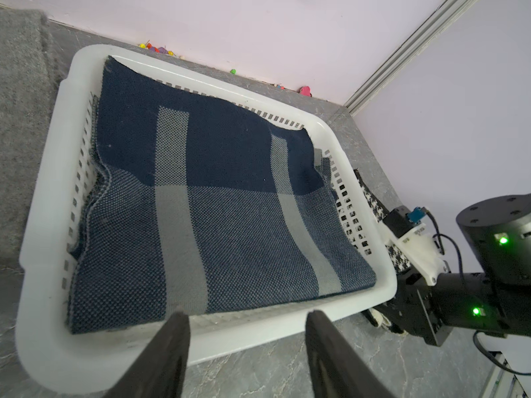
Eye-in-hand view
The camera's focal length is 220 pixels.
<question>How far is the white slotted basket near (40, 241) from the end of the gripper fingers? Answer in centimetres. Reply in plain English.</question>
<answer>Straight-line range from the fingertips to the white slotted basket near (40, 241): 12.3 cm.</answer>
